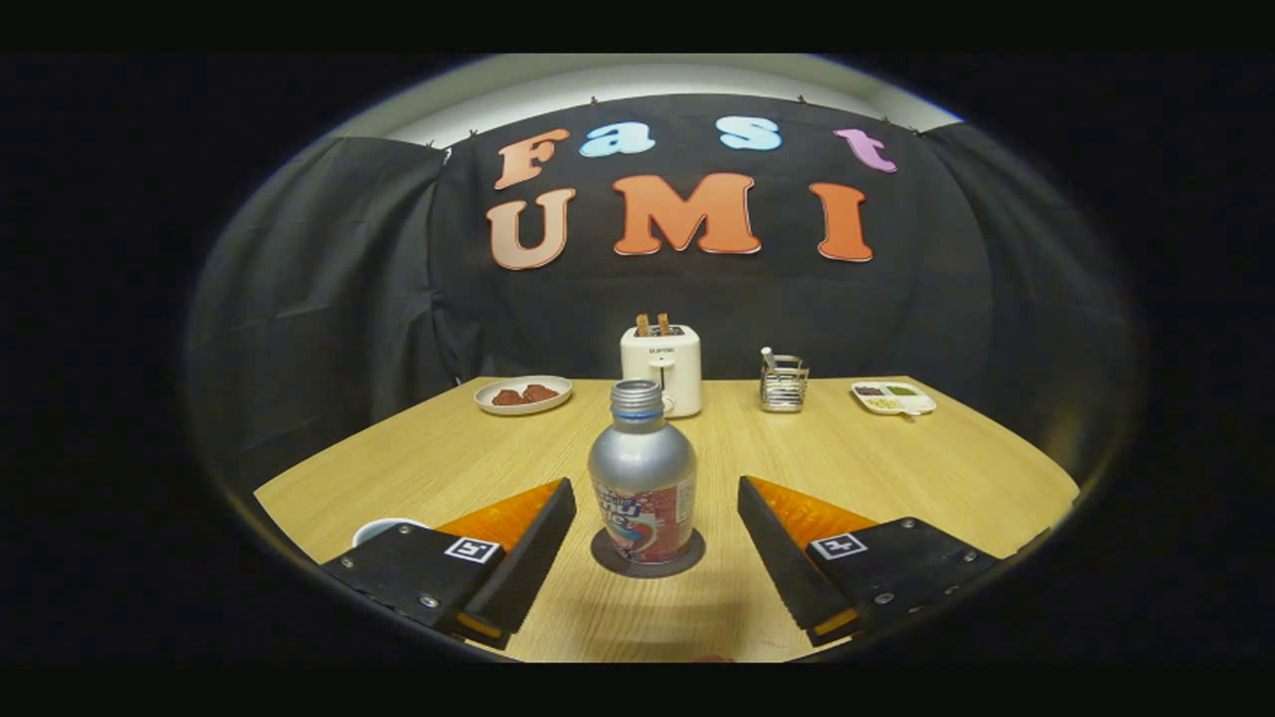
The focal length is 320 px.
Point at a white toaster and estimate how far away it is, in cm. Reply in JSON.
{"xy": [661, 368], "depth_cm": 58.8}
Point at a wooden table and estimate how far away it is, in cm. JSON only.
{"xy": [896, 458], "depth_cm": 35.0}
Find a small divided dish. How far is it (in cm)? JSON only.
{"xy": [893, 397], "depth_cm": 53.8}
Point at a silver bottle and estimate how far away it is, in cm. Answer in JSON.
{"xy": [643, 476], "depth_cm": 19.0}
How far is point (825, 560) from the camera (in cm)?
6.3
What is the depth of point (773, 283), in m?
0.799
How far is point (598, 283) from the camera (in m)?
0.909
